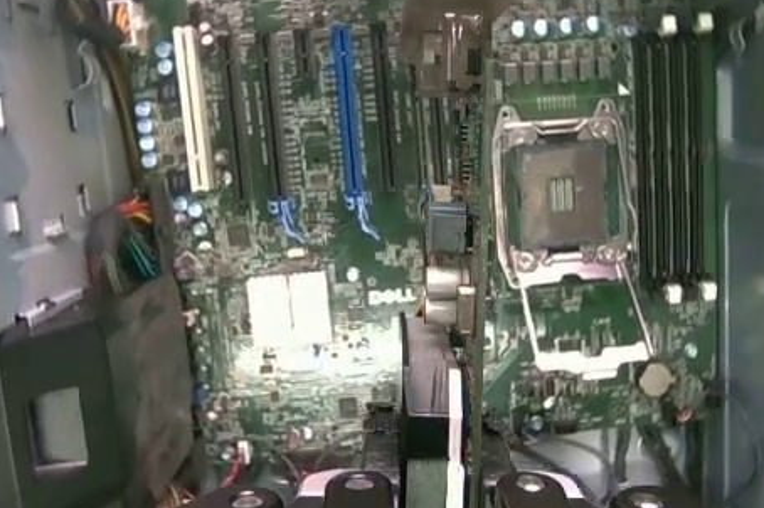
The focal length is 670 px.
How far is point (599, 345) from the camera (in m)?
0.388
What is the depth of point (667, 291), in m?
0.369
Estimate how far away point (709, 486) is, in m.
0.412
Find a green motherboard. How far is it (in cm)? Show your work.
Location: (298, 192)
Edges: (174, 219), (712, 138)
Apparent size = sqrt((712 - 174)^2 + (219 - 138)^2) = 544 px
Actual size ≈ 30.2 cm
Depth = focal length * actual size / apparent size = 670 * 30.2 / 544 = 37.2 cm
